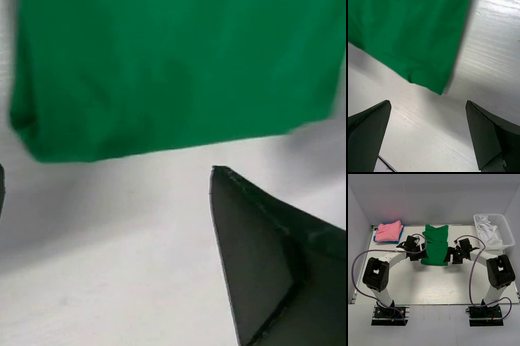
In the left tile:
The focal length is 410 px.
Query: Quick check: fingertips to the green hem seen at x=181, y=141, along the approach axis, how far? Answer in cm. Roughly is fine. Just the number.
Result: 5
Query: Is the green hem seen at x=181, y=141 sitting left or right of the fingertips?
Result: right
